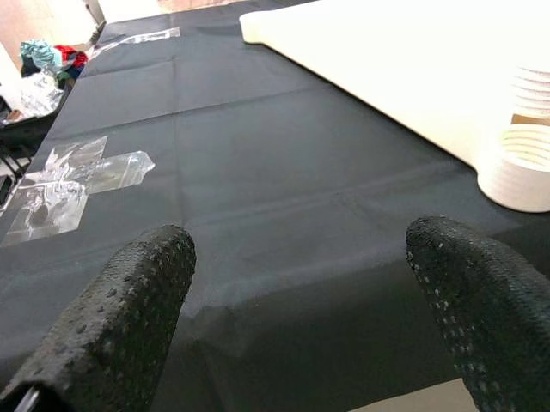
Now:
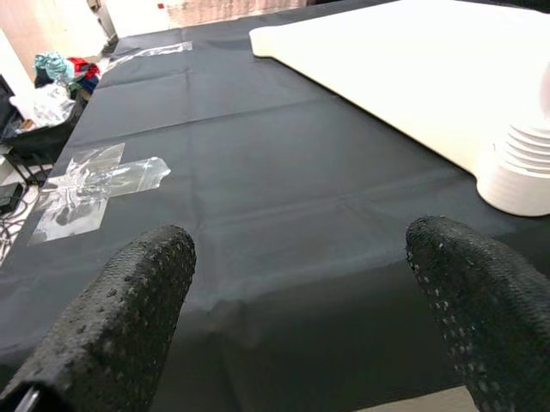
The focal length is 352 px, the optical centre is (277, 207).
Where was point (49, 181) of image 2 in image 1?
[26, 177]
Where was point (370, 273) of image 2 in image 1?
[365, 275]
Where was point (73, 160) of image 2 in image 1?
[52, 155]
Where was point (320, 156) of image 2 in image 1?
[312, 148]
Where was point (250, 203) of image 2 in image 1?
[238, 200]
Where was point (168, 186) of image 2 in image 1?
[151, 182]
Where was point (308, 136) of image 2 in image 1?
[300, 126]
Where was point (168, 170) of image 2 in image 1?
[151, 165]
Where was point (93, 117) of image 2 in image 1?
[75, 108]
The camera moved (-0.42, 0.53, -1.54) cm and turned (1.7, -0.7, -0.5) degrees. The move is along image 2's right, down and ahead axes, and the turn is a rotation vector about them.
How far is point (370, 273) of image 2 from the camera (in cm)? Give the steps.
Match in image 1: (365, 275)
Lens distortion: small
Corrected for the turn = (365, 275) rotated by (-1.7, 0.7, 0.5) degrees = (370, 287)
Parallax in y = 287 - 273 = 14 px
Pixels from centre = 287 - 207 = 80 px
Depth = (focal length * move down - pixels from centre * move ahead) / parallax = (352 * 0.53 - 80 * (-1.54)) / 14 = (186.56 - (-123.2)) / 14 = 309.76 / 14 = 22.1 cm
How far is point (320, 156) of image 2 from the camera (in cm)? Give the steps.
Match in image 1: (312, 148)
Lens distortion: small
Corrected for the turn = (312, 148) rotated by (-1.7, 0.7, 0.5) degrees = (317, 159)
Parallax in x = 317 - 320 = -3 px, too small to triangulate
Estimated depth: about 32.7 cm
